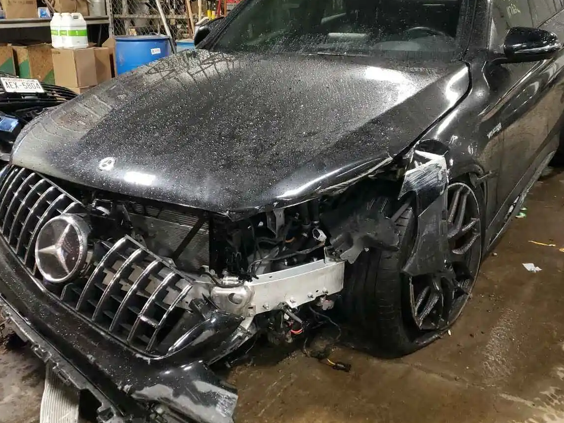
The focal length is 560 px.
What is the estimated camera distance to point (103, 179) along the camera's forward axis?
1.77 meters

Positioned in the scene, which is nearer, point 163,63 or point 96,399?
point 96,399

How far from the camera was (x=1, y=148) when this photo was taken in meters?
4.39

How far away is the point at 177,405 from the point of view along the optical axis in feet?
5.26

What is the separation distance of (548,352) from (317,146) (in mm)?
1349

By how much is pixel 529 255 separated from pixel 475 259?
0.88m

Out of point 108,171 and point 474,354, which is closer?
point 108,171

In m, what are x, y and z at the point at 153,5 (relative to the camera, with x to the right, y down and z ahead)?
(-1.62, -2.61, 7.09)

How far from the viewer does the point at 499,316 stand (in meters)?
2.53

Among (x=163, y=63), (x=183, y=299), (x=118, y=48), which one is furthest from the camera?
(x=118, y=48)

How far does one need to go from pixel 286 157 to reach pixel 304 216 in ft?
0.71

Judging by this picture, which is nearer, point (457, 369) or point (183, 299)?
point (183, 299)

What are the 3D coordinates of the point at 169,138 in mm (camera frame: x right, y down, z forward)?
(-371, -244, 1874)

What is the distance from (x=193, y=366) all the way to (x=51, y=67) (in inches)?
222

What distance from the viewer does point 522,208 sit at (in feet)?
11.9

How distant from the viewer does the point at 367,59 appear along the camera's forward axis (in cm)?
237

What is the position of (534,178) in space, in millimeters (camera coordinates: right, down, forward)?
(1452, -192, 3190)

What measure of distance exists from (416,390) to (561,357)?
65cm

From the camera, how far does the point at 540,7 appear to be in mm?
3198

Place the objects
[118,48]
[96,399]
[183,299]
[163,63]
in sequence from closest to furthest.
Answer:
[183,299] → [96,399] → [163,63] → [118,48]

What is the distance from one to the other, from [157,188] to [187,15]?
5275 millimetres

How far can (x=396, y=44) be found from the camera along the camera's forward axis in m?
2.43

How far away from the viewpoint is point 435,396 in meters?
2.04
